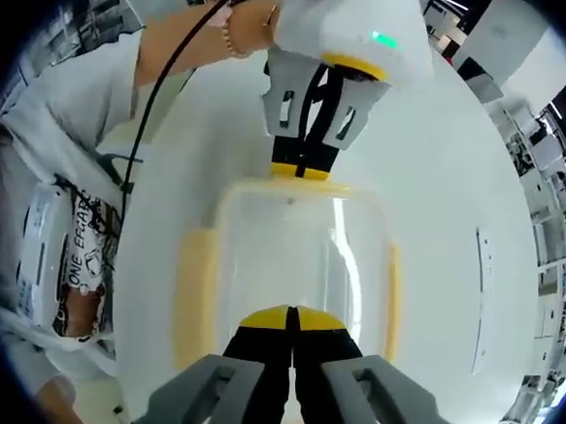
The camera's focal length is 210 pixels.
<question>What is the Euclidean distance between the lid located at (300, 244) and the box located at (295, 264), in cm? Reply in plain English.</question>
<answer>A straight line from the lid located at (300, 244) to the box located at (295, 264) would be 2.1 centimeters long.</answer>
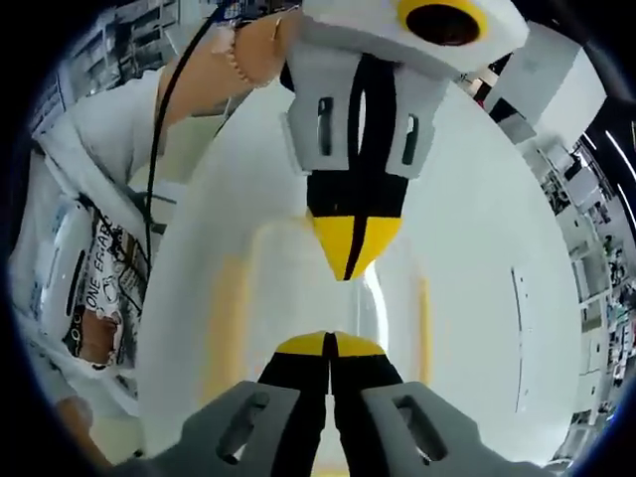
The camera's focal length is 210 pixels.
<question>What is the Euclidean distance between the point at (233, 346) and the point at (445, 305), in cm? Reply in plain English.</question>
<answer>A straight line from the point at (233, 346) to the point at (445, 305) would be 24.7 centimeters long.</answer>
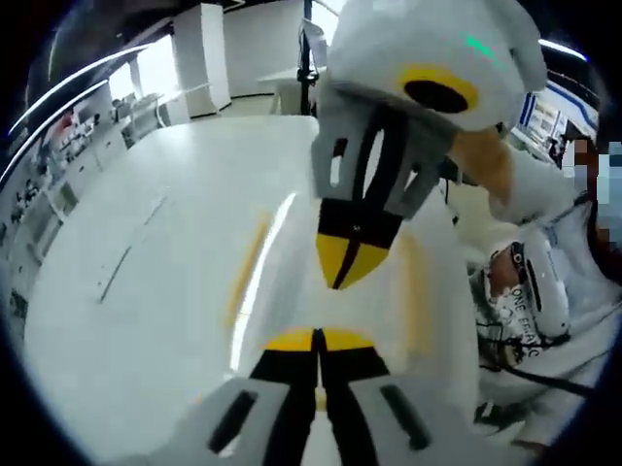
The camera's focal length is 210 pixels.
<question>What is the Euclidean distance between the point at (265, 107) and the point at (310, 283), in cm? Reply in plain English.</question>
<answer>A straight line from the point at (265, 107) to the point at (310, 283) would be 366.3 centimeters long.</answer>
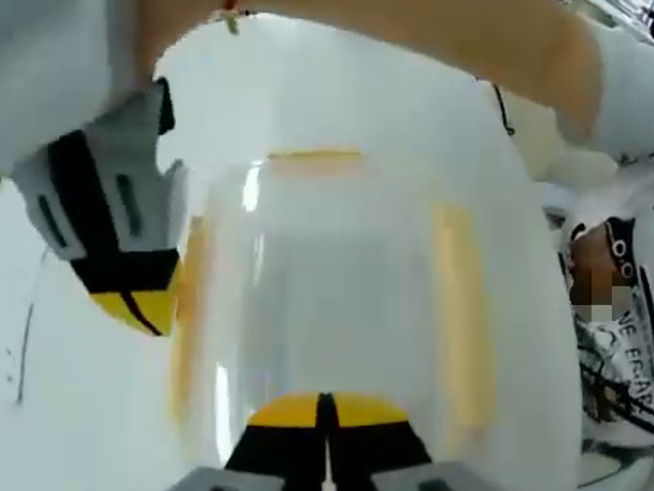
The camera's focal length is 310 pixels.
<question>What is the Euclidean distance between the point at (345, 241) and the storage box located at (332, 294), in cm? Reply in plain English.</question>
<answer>A straight line from the point at (345, 241) to the storage box located at (332, 294) would be 4.3 centimeters long.</answer>
